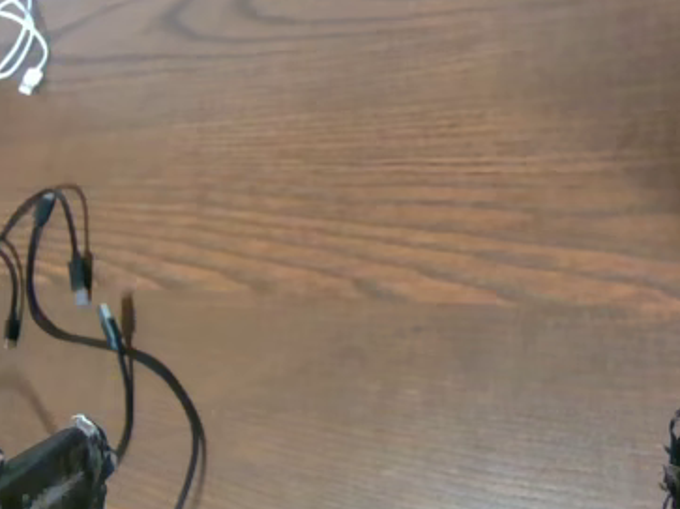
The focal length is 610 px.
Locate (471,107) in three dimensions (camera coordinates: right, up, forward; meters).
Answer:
(0.083, 0.092, 0.380)

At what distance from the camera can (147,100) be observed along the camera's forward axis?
546mm

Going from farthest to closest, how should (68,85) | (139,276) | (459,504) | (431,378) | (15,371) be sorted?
(68,85) → (15,371) → (139,276) → (431,378) → (459,504)

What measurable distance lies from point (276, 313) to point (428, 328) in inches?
4.32

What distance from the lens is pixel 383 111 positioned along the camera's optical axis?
0.41 metres

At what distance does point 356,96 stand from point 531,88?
12.3 cm

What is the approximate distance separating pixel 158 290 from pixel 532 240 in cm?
28.2

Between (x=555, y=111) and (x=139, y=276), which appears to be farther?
(x=139, y=276)

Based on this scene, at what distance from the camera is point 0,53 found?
70.0 cm

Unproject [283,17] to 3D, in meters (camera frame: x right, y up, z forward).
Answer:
(-0.044, 0.189, 0.490)

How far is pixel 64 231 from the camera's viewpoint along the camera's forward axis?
1.803 ft

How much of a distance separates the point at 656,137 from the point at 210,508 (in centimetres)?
34.6

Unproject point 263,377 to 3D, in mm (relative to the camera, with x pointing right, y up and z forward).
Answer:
(-49, -80, 399)

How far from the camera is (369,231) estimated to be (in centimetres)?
39.0

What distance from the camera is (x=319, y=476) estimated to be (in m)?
0.36

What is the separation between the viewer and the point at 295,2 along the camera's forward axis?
1.602 ft

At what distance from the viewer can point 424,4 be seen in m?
0.42

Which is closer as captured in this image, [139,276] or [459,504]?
[459,504]

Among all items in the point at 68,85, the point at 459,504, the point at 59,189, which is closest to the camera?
the point at 459,504

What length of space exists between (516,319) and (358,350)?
97 mm

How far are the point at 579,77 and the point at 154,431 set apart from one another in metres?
0.36

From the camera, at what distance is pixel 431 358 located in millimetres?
344
